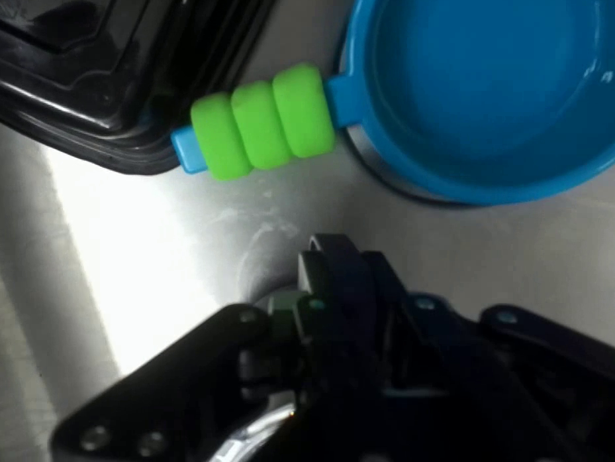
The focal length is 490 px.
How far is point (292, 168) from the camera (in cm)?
22.4
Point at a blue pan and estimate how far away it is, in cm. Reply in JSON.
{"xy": [486, 83], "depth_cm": 20.9}
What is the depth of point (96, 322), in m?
0.246
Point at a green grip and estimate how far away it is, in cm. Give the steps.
Location: (263, 121)
Edge pixels: (198, 141), (327, 105)
Size in the image = √((327 − 198)² + (141 − 105)²) = 134 px
True size ≈ 4.9 cm
Depth = focal length × true size / size in the image = 490 × 4.9 / 134 = 17.9 cm
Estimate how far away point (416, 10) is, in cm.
20.0
